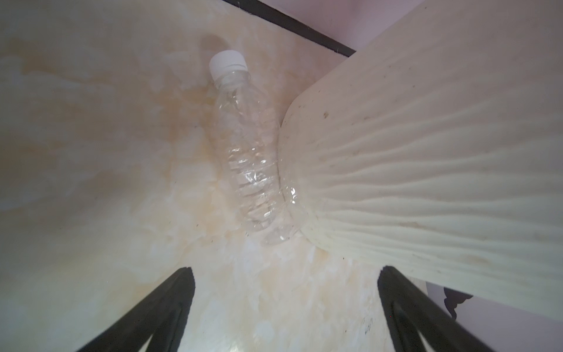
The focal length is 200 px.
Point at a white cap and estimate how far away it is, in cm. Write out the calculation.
Position in the image: (227, 61)
Endpoints: (209, 68), (244, 58)
Span in pixels = sqrt((244 - 209)^2 + (68 - 58)^2) = 36 px
True span: about 3.4 cm
Depth = focal length * true span / span in pixels = 200 * 3.4 / 36 = 18.9 cm
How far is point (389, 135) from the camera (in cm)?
13.1
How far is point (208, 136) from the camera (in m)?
0.18
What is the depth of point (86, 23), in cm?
13.3
